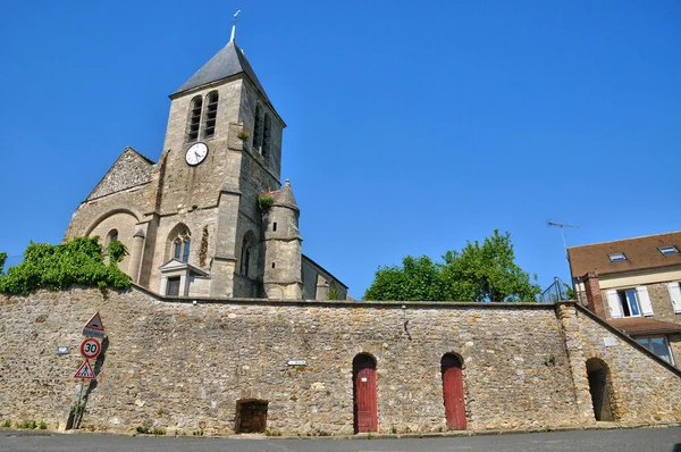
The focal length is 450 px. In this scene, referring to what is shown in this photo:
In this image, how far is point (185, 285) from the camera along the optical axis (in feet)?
61.7

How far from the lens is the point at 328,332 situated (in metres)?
12.5

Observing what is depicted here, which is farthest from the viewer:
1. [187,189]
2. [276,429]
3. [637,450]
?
[187,189]

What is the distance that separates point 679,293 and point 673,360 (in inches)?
144

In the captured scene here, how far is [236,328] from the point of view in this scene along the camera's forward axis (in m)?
12.5

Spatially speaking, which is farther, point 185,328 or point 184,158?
point 184,158

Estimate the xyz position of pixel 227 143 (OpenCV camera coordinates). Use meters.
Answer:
(-5.94, -4.33, 23.73)

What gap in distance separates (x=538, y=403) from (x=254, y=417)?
7.62 metres

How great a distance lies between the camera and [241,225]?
21766mm

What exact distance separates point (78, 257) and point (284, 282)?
1026cm

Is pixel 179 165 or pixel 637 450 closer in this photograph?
pixel 637 450

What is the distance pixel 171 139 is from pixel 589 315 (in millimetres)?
22389

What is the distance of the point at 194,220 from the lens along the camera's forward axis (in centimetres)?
2202

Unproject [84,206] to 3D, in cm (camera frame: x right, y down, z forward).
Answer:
(-1456, -113, 2569)

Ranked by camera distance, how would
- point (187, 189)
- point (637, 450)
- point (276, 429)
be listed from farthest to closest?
1. point (187, 189)
2. point (276, 429)
3. point (637, 450)

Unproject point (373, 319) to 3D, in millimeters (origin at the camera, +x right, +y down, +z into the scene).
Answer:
(950, 2656, 12805)

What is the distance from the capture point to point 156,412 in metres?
11.5

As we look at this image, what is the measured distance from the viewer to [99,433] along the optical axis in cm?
1101

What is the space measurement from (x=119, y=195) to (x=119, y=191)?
29 cm

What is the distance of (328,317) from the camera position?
1270 cm

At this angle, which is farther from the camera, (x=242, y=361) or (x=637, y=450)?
(x=242, y=361)

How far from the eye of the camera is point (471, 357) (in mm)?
12609

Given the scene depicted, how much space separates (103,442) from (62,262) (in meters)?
6.14
